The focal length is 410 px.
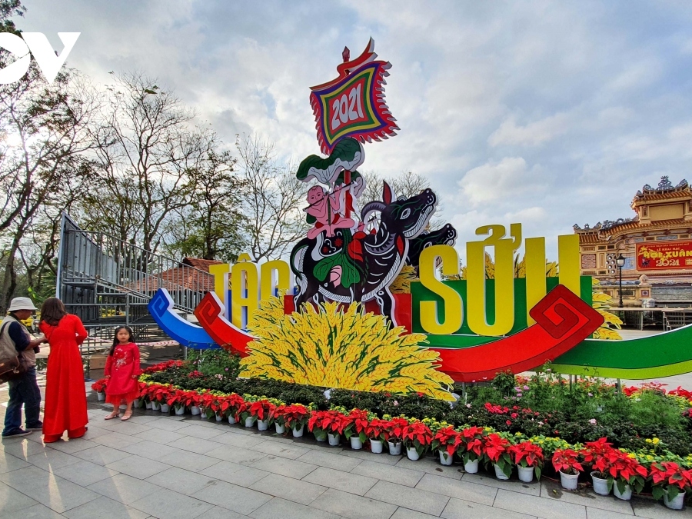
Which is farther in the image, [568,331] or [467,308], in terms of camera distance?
[467,308]

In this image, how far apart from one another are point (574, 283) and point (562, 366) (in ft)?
3.07

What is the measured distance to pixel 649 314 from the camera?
21.2 m

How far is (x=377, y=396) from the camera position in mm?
4781

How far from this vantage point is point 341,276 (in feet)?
18.4

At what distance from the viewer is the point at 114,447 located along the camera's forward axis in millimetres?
4254

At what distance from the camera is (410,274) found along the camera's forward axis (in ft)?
18.4

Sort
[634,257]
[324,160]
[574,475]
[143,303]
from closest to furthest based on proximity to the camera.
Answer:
[574,475], [324,160], [143,303], [634,257]

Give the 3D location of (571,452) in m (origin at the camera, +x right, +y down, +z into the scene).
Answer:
(1.79, 1.53, 3.22)

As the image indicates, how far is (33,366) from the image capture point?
188 inches

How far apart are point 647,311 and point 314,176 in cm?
2242

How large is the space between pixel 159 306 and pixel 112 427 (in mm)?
2447

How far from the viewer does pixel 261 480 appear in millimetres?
3403

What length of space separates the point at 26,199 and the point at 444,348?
2247 cm

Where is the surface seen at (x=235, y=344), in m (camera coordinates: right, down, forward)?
(-1.67, 1.30, 6.34)

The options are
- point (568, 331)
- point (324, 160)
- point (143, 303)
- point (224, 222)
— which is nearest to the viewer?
point (568, 331)

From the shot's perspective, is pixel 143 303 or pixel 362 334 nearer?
pixel 362 334

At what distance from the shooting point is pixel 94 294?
8.56 metres

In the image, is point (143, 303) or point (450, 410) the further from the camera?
point (143, 303)

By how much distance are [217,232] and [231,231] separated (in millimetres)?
677

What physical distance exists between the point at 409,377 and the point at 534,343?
148cm

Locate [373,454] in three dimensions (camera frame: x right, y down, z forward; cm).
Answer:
(27, 187, 397)

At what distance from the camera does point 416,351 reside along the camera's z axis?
16.2 feet
